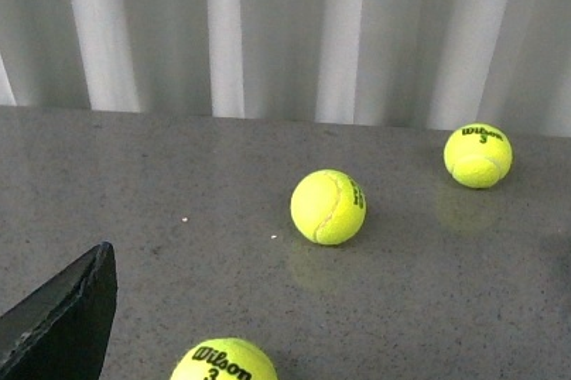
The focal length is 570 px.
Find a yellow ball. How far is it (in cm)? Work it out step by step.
Pixel: (478, 149)
Opposite edges: (444, 155), (512, 155)
Apparent size = 512 - 444 = 68 px
Real size: about 6.8 cm
Distance = focal length * real size / apparent size = 570 * 6.8 / 68 = 57.0 cm
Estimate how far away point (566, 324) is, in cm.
44.7
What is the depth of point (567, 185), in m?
0.625
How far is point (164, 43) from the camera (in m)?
0.693
